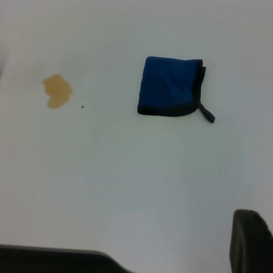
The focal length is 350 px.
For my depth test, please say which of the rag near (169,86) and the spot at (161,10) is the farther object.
The spot at (161,10) is deeper.

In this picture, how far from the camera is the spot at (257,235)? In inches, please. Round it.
The camera is 4 in from the spot at (257,235).

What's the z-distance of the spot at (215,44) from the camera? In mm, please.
The depth is 663 mm.

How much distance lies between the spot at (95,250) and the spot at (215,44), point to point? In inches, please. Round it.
It comes to 17 in.

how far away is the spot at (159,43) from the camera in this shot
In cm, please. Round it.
Looks like 67 cm.

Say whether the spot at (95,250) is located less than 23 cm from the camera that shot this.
No

